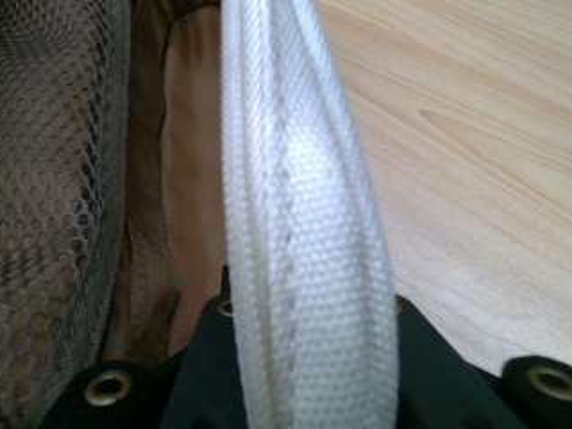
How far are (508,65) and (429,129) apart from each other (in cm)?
6.0

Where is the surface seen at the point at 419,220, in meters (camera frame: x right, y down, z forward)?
(0.056, 0.003, 0.171)

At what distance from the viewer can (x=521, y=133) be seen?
0.622 ft

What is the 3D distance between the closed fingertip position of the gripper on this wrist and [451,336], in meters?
0.08

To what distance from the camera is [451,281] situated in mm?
159

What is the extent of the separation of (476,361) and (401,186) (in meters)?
0.07

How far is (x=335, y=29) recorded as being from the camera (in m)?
0.23

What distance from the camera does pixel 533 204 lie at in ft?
0.57

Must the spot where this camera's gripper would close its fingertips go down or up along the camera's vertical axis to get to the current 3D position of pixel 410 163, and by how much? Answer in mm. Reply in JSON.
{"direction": "up", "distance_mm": 30}

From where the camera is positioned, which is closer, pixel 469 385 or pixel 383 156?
pixel 469 385

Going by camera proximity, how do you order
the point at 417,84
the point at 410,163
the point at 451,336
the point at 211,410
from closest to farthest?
the point at 211,410 → the point at 451,336 → the point at 410,163 → the point at 417,84

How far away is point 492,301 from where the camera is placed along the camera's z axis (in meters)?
0.16

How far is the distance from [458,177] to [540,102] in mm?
61

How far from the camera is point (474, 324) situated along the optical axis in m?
0.15

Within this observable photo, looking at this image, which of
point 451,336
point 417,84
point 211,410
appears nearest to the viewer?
point 211,410

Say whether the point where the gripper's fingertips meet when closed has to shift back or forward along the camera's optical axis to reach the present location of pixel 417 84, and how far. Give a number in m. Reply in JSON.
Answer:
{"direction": "forward", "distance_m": 0.092}

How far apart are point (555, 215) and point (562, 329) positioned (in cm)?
4.8

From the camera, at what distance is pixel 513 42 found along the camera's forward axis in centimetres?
21.5

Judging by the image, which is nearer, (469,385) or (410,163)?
(469,385)

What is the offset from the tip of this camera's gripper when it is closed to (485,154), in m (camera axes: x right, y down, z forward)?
(0.092, -0.034, 0.072)

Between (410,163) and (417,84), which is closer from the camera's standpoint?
(410,163)

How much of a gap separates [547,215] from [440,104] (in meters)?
0.07

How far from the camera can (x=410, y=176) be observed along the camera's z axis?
0.594ft

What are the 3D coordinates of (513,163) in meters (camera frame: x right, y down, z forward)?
(0.101, -0.023, 0.182)

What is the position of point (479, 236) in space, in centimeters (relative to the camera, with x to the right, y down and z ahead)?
(7.9, 0.9, 16.7)

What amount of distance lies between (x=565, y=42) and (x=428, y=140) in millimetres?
98

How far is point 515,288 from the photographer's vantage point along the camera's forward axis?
15.8 centimetres
